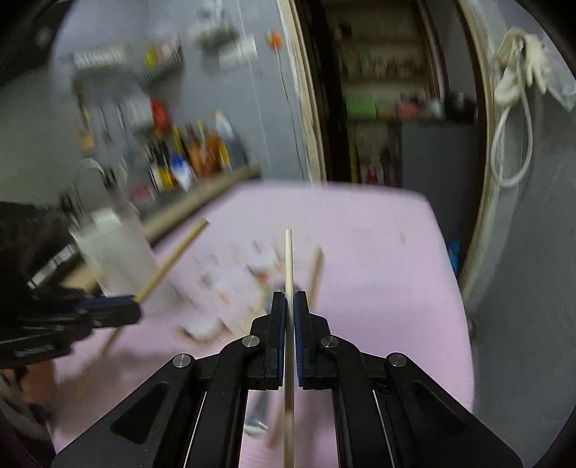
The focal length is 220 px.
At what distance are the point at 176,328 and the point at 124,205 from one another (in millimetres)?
144

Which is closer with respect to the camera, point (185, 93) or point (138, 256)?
point (138, 256)

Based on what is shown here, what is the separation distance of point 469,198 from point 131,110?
175.6 cm

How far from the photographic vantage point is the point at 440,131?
0.788 meters

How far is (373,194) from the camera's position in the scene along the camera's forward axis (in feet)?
1.395

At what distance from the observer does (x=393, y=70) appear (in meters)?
1.304

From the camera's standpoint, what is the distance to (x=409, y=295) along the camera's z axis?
19.3 cm

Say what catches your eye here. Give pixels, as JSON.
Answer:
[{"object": "thin pale chopstick", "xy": [288, 259]}, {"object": "coiled white cable", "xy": [515, 119]}]

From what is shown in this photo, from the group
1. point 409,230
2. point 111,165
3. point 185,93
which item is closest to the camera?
point 409,230

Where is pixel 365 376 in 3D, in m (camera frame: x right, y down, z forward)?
(0.025, 0.042, 0.056)

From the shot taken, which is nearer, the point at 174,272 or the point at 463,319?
the point at 463,319

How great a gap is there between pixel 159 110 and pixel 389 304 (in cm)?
118.8

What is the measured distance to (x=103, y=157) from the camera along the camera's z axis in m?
0.674

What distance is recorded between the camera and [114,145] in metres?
0.708

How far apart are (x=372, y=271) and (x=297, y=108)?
0.696 metres

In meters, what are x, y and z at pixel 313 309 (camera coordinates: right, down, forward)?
(0.028, 0.067, 0.211)

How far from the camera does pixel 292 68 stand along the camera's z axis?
2.022 ft

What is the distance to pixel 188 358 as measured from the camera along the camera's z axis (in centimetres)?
6.3
